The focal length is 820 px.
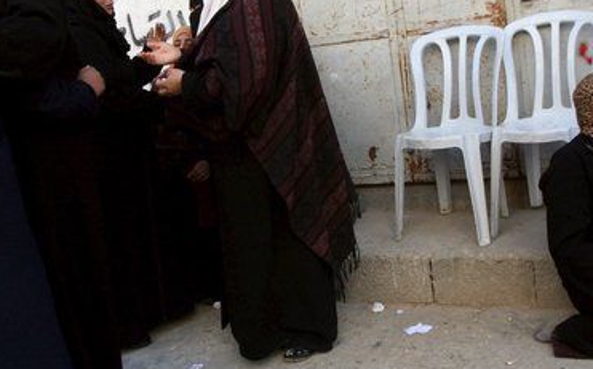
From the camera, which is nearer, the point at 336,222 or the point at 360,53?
the point at 336,222

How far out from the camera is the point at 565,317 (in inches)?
142

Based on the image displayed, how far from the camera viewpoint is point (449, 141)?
12.8ft

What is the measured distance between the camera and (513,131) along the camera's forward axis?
3967 millimetres

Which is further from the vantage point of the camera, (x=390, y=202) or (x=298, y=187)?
(x=390, y=202)

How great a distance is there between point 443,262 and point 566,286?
0.68 metres

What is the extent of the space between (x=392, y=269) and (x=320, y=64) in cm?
144

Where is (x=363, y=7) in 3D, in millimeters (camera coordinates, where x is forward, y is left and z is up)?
(4708, -366, 988)

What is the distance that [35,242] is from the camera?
2328mm

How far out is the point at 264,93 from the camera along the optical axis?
3.33m

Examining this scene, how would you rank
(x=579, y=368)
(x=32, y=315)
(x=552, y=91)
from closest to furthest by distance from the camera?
1. (x=32, y=315)
2. (x=579, y=368)
3. (x=552, y=91)

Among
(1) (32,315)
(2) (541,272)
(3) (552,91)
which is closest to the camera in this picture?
(1) (32,315)

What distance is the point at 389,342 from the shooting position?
3.59m

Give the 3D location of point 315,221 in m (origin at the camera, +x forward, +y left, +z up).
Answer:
(3.44, -0.08, -0.15)

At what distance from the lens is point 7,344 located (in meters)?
2.12

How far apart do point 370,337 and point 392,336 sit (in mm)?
97

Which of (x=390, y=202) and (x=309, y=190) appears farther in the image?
(x=390, y=202)

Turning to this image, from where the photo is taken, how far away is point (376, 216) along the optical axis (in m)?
4.69

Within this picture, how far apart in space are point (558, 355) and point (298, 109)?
4.55 feet

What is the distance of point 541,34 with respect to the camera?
4.39m

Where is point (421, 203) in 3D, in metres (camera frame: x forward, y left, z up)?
(4.83, -0.71, -0.11)

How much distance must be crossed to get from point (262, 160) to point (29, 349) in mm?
1443

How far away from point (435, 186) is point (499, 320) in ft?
4.17
